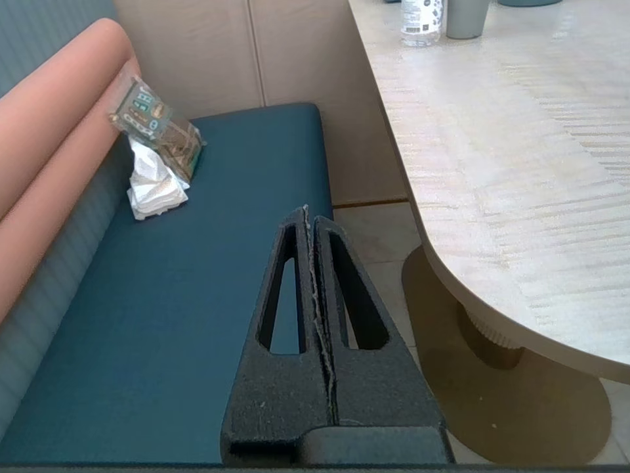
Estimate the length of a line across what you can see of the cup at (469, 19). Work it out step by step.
Real size ≈ 6.3 cm
Opposite edges: (447, 19), (485, 19)
Size in the image = 485 - 447 = 38 px
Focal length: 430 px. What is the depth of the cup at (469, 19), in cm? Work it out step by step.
Distance = focal length · real size / size in the image = 430 · 6.3 / 38 = 71.3 cm
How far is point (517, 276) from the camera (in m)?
0.34
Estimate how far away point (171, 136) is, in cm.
111.5
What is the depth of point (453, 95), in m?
0.59
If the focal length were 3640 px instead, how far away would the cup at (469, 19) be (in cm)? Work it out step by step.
Distance = focal length · real size / size in the image = 3640 · 6.3 / 38 = 603.5 cm
